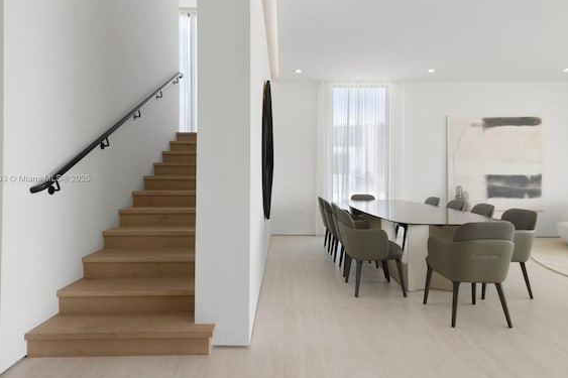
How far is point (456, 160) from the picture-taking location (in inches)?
259

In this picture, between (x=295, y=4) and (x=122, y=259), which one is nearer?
(x=122, y=259)

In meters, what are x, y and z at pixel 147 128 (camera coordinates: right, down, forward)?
(-1.59, -0.71, 4.06)

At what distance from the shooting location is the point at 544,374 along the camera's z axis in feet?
6.53

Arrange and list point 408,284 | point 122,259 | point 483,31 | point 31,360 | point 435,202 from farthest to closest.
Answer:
point 435,202
point 483,31
point 408,284
point 122,259
point 31,360

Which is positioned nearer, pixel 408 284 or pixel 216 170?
pixel 216 170

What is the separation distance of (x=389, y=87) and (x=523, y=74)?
88.5 inches

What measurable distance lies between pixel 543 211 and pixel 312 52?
525 cm

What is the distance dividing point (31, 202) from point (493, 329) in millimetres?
3252

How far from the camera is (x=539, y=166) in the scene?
21.4 ft

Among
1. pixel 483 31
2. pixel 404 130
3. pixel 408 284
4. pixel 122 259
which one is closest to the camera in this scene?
pixel 122 259

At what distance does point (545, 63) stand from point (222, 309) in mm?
6232

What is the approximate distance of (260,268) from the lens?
3.45 meters

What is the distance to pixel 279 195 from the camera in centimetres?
667

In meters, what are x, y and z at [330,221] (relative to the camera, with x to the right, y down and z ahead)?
(0.60, 0.41, 4.51)

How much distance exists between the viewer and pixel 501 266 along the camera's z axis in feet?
8.72

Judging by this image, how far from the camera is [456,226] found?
3276 millimetres

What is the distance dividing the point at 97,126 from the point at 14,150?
38.9 inches

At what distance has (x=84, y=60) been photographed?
8.83 feet

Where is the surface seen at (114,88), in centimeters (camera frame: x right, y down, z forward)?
(-156, -93, 317)

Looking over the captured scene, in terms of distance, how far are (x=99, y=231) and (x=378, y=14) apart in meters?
3.60

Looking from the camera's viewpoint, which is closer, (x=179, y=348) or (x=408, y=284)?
(x=179, y=348)

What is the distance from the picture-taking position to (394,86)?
6584 millimetres
